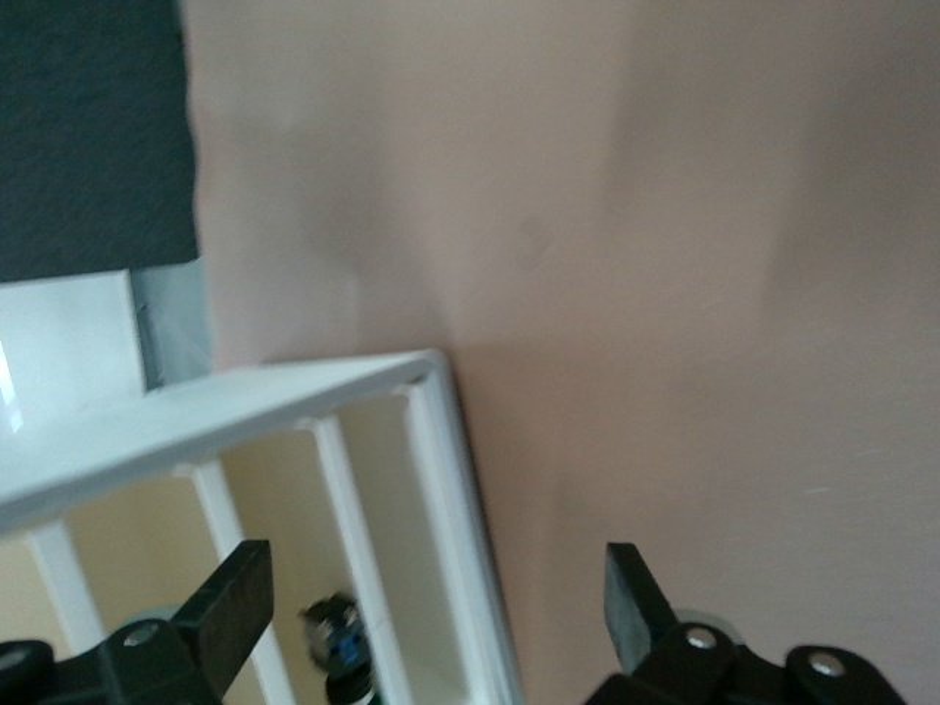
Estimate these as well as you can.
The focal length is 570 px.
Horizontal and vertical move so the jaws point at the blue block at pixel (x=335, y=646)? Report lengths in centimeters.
left 8.0 / down 14.1

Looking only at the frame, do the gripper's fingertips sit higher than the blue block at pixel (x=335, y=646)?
yes

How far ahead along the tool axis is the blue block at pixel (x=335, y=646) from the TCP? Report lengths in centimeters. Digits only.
19.0

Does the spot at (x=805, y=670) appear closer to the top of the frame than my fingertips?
no

